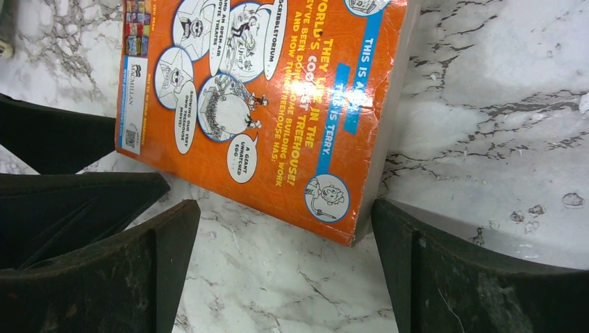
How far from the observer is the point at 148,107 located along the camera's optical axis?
7.94 inches

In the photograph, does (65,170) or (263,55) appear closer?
(263,55)

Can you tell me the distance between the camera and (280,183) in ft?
0.49

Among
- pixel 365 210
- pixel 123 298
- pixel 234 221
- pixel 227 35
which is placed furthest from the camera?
pixel 234 221

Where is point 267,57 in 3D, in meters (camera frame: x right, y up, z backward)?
(-0.015, 0.055, -0.149)

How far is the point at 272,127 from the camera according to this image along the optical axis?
0.495 ft

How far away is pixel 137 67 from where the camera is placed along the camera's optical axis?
0.20 m

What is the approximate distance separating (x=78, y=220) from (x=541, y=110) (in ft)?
0.73

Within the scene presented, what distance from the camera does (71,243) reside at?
0.520ft

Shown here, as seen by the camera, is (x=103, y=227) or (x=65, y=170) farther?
(x=65, y=170)

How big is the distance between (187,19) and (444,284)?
0.18m

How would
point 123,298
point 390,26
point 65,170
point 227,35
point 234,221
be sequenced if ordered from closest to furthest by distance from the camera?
point 123,298, point 390,26, point 227,35, point 234,221, point 65,170

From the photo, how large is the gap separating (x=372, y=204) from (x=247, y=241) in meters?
0.09

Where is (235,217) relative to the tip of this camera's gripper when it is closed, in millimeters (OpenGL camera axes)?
(-34, -15, -53)

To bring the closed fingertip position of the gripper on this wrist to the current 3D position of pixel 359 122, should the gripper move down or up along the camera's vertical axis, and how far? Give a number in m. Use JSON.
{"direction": "up", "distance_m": 0.038}

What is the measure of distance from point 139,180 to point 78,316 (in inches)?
4.50

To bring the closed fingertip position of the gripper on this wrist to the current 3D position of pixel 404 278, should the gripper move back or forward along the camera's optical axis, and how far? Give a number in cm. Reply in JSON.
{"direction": "back", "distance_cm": 4.5}

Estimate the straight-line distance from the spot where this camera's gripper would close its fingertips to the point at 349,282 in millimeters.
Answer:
57

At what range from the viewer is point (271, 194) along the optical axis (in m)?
0.15

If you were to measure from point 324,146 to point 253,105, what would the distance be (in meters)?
0.05

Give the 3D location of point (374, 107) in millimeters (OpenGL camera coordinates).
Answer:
(32, 25, -124)

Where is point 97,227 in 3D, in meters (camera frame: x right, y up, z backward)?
(-0.111, -0.033, -0.166)

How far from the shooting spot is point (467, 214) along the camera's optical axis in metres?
0.13

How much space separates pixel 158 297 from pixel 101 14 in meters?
0.29

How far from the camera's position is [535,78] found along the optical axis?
0.386ft

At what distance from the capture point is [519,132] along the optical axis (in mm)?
121

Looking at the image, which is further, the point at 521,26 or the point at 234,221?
the point at 234,221
